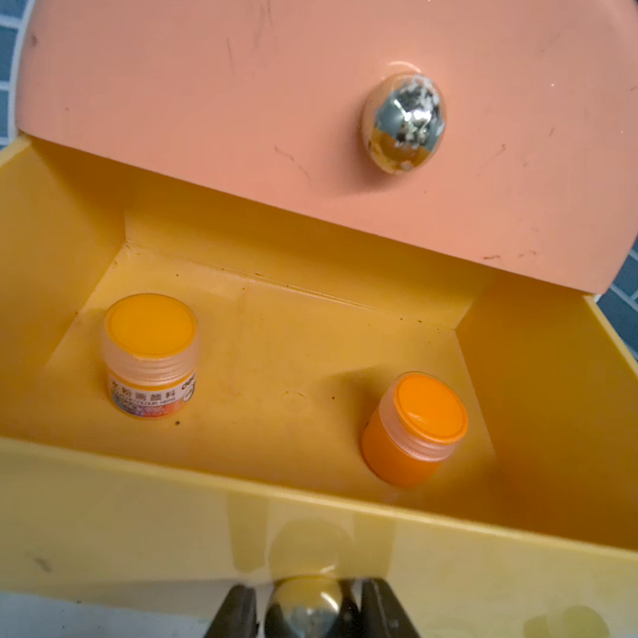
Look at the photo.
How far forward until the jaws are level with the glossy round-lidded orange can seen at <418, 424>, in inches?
2.2 in
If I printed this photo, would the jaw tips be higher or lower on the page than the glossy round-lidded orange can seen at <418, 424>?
Lower
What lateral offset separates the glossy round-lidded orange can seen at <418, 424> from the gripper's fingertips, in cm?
Right by 3.9 cm
